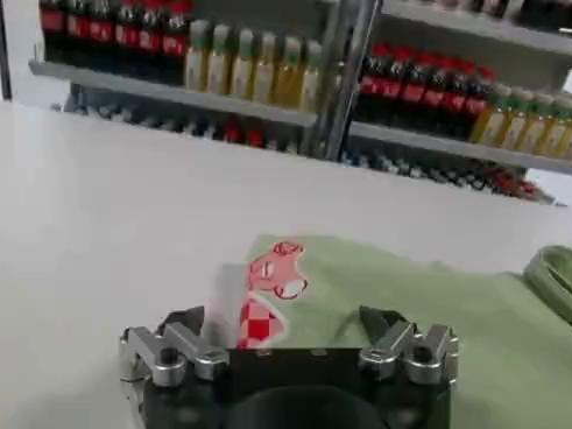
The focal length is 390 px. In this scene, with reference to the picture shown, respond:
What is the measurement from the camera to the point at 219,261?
0.29 metres

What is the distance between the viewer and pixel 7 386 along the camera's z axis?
16.2cm

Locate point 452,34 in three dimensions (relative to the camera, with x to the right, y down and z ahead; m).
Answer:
(0.616, -0.669, 1.472)

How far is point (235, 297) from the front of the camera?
0.837ft

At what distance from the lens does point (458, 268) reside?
36.4 centimetres

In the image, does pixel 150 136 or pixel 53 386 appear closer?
pixel 53 386

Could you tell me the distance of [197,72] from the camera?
1177mm

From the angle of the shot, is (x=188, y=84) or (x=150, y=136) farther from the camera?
(x=188, y=84)

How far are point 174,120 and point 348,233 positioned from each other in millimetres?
1170

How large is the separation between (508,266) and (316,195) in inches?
8.12

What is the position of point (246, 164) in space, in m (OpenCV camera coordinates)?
(-0.051, -0.062, 0.481)

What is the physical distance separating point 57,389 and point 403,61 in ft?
4.26

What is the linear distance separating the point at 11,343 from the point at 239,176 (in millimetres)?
298

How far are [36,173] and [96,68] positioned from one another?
955 millimetres

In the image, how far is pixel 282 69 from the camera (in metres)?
1.21

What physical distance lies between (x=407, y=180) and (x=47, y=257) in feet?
1.54

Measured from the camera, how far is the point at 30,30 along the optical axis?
1.51 meters

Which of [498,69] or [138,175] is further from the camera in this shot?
[498,69]

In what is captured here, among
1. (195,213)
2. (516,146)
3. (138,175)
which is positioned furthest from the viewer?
(516,146)

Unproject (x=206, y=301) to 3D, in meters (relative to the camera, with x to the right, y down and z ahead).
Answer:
(-0.051, 0.056, 0.244)

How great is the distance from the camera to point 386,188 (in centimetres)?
51.8

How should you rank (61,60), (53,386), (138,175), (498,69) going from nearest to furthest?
(53,386) < (138,175) < (61,60) < (498,69)

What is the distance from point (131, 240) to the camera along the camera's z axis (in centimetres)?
28.4
